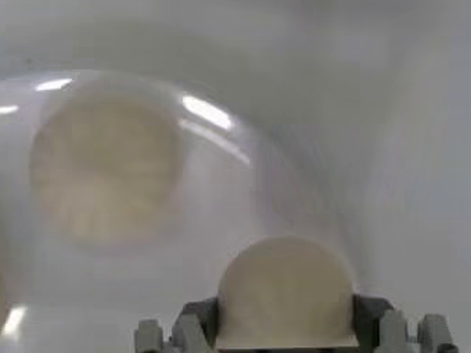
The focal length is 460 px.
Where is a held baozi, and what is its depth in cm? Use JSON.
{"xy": [286, 291], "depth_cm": 22.7}
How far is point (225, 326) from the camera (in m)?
0.216
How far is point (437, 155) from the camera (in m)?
0.340
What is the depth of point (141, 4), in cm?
29.7
